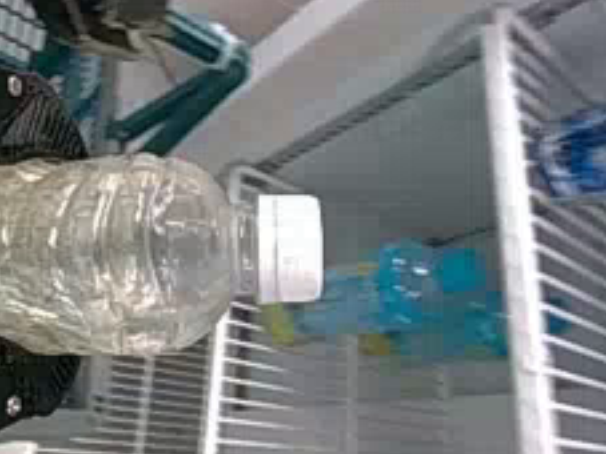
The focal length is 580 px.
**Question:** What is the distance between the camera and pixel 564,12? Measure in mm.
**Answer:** Somewhere near 389 millimeters.

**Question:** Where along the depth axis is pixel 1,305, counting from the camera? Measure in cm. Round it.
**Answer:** Close to 14 centimeters.

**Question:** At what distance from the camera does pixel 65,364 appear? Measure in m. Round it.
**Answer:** I'd say 0.16 meters.

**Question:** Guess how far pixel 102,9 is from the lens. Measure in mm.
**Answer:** Its depth is about 212 millimeters.

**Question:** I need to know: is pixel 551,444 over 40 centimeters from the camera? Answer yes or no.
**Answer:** No

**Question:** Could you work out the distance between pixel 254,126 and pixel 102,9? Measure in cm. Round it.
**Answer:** I'd say 31 centimeters.

